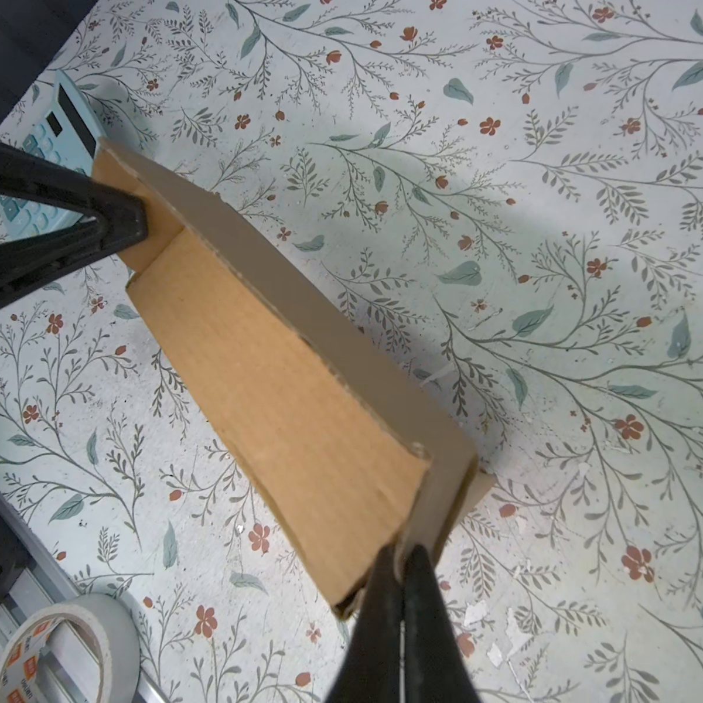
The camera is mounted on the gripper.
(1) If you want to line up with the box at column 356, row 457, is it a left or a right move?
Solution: Left
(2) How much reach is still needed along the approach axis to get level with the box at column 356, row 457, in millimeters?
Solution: 26 mm
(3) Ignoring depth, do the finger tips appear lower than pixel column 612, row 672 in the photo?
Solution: No
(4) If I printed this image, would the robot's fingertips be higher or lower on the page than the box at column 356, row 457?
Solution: Lower
